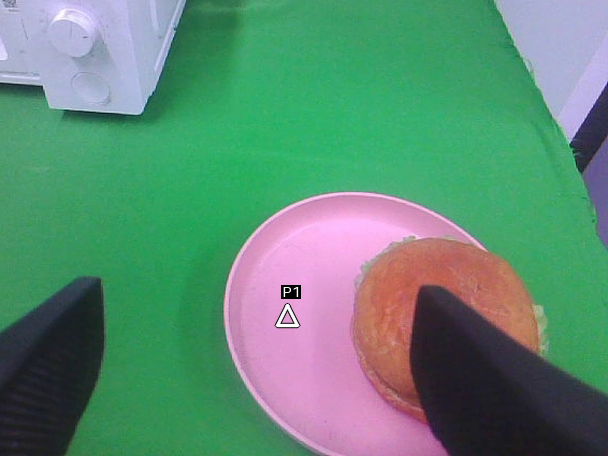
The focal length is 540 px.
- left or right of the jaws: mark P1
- right
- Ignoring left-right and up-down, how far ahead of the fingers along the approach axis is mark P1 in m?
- 0.221 metres
